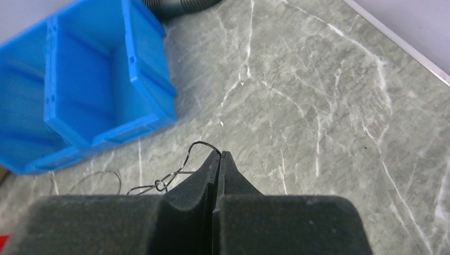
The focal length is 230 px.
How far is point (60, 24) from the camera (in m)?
0.387
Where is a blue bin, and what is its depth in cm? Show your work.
Location: (88, 92)
Edges: (50, 16), (103, 150)
Size in the image = √((103 - 50)² + (150 - 16)²) = 144 px
Actual size ≈ 24.5 cm
Depth = focal length · actual size / size in the image = 230 · 24.5 / 144 = 39.1 cm
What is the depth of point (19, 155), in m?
0.399
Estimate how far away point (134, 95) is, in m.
0.432
